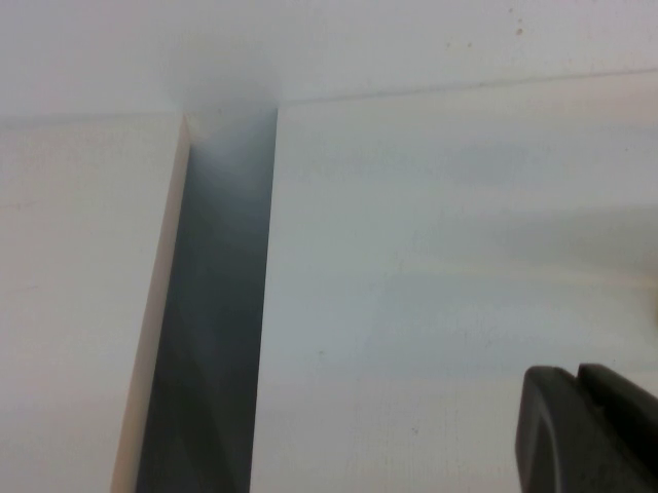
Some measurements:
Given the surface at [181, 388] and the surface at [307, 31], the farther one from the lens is the surface at [181, 388].
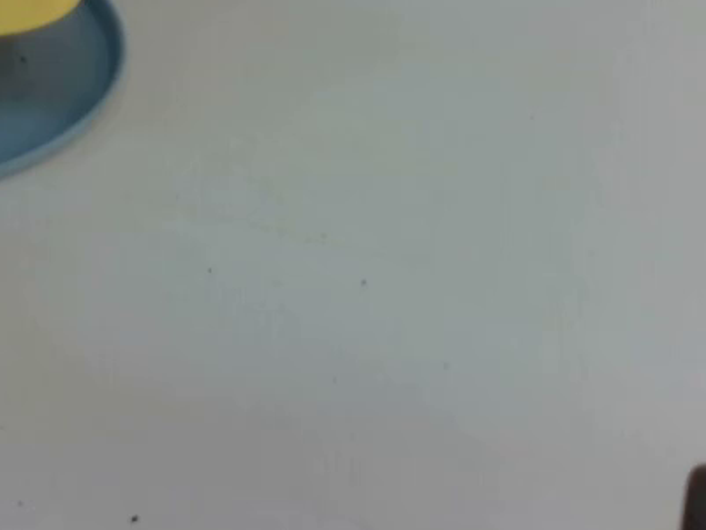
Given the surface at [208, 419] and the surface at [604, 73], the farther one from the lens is the surface at [604, 73].
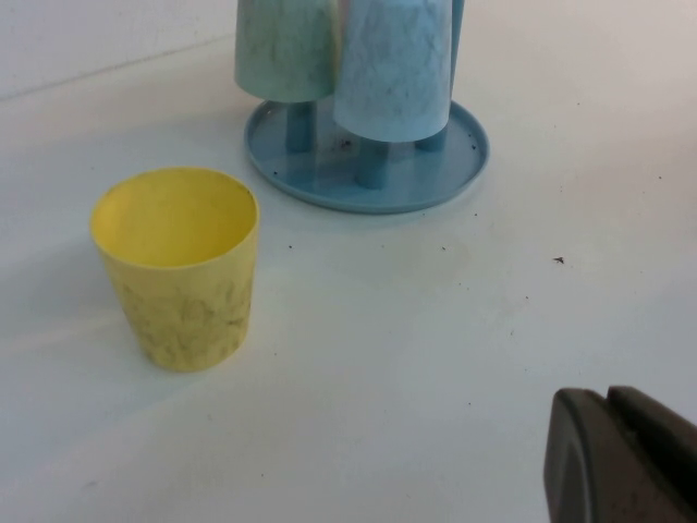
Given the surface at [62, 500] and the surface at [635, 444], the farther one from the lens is the surface at [62, 500].
